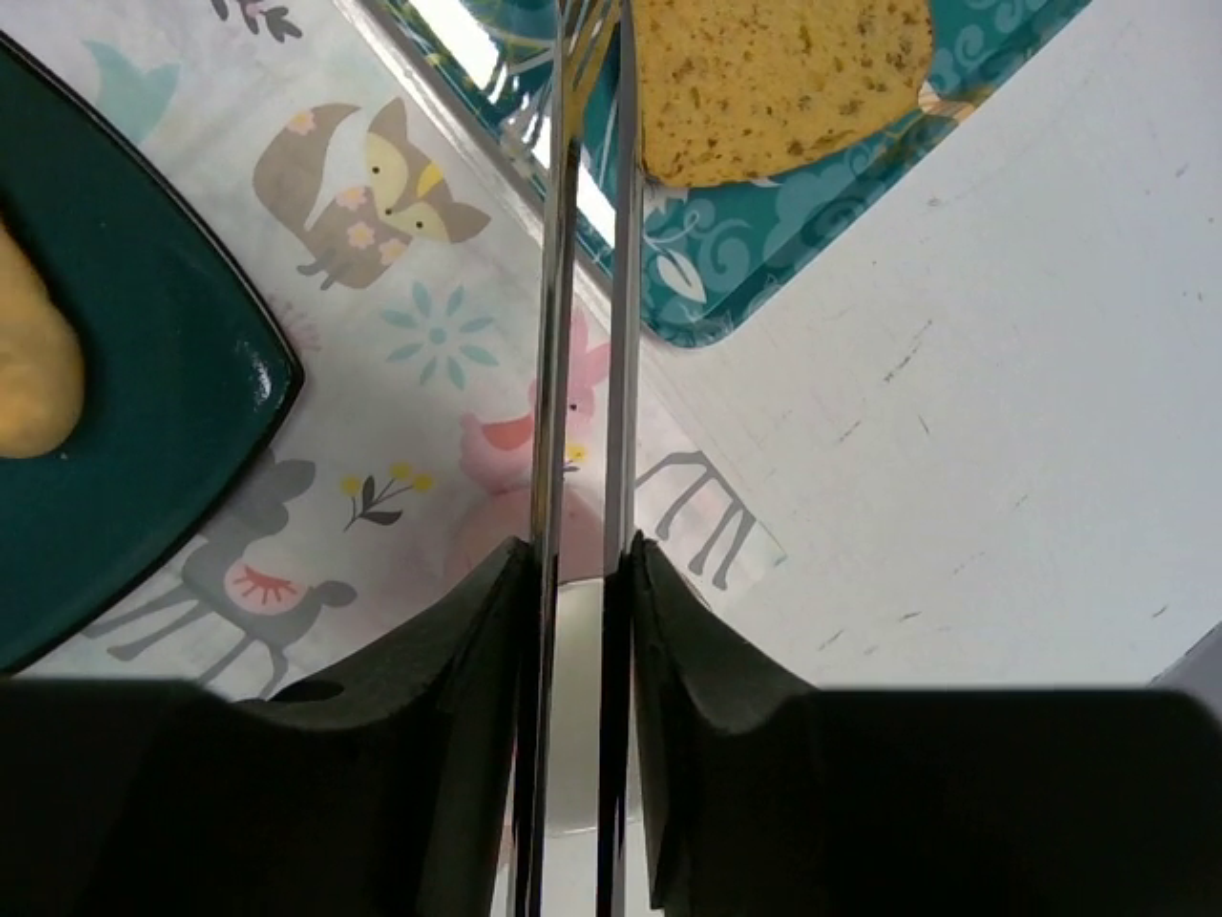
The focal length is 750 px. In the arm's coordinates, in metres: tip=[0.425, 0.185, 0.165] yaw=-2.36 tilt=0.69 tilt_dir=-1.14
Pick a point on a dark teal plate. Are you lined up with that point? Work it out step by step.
Dark teal plate: pixel (193, 383)
Where the gripper would land if it went straight down: (491, 421)
Gap right in the image ≈ -0.097 m
Gap up in the image ≈ 0.020 m
Image right, in the arm's axes = (cos(yaw), sin(yaw)) = (cos(-2.36), sin(-2.36)) = (-0.710, -0.704)
Image up, in the arm's axes = (-sin(yaw), cos(yaw)) = (0.704, -0.710)
Move = gap right * image right + gap up * image up = -0.097 * (-0.710, -0.704) + 0.020 * (0.704, -0.710) = (0.083, 0.054) m
Target = tip + move = (0.425, 0.185) + (0.083, 0.054) = (0.508, 0.239) m
Length of the move = sqrt(0.083^2 + 0.054^2) = 0.099 m
Lined up (within 0.02 m)? 0.099 >= 0.02, so no
